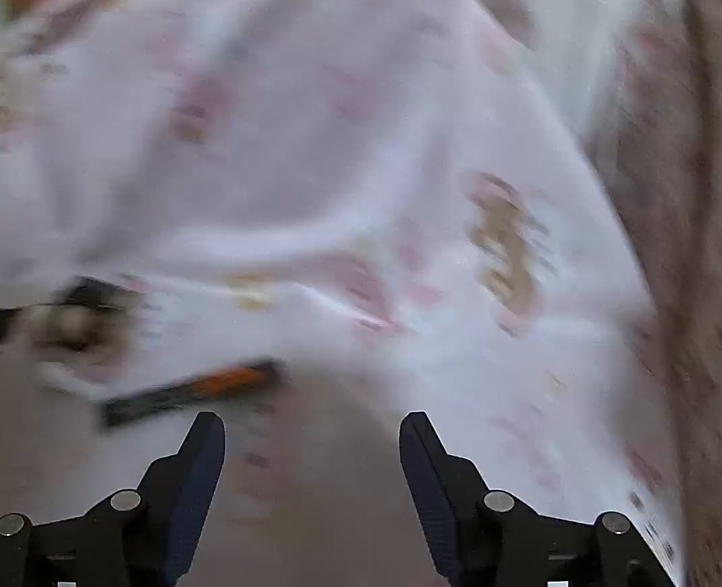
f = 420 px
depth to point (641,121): 29.2 cm
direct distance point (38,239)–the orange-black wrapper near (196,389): 20.4 cm
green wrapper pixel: No green wrapper visible
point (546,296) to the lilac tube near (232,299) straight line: Lilac tube not found
